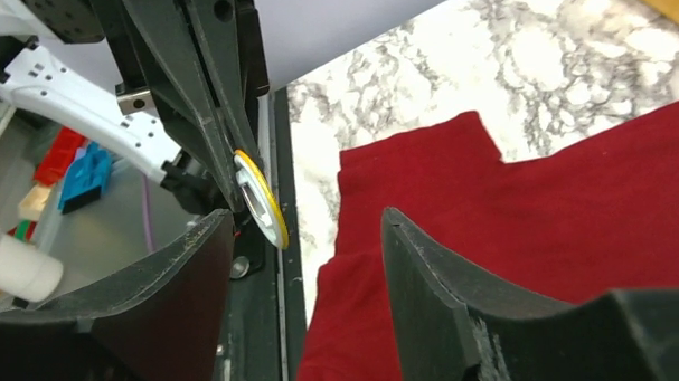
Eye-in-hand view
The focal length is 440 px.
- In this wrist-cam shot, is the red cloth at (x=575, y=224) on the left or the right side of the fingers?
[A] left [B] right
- B
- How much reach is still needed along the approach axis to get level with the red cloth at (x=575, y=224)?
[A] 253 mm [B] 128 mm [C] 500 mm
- B
